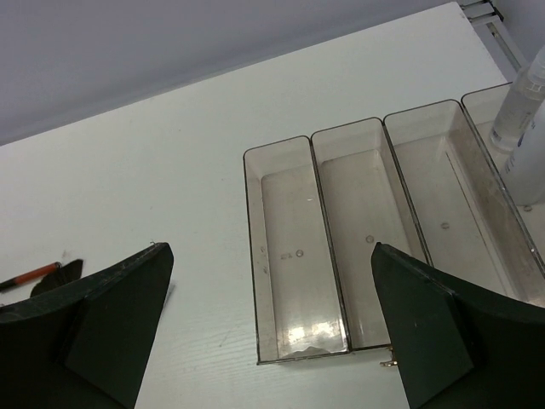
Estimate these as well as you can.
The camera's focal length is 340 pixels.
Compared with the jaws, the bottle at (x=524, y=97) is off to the right.
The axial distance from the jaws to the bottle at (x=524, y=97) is 7.3 inches.
